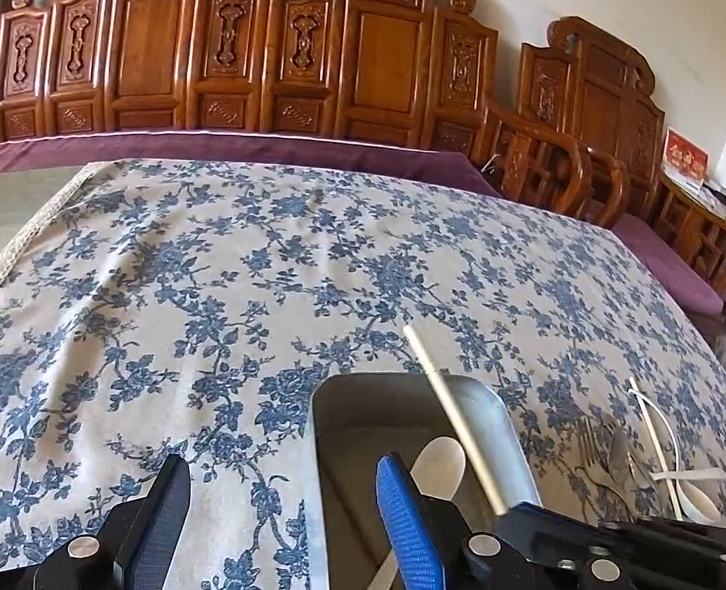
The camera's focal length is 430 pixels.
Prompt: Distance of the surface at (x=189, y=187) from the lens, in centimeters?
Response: The camera is 52.3 cm from the surface at (x=189, y=187).

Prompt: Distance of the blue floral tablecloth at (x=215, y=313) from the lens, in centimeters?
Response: I'd estimate 34.5 cm.

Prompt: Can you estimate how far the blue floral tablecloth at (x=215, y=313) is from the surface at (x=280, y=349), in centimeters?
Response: Roughly 6.7 cm.

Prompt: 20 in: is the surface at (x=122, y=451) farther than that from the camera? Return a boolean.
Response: false

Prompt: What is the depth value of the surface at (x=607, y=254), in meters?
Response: Around 0.691 m.

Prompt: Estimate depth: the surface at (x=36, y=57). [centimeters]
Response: About 94.7 cm from the camera.

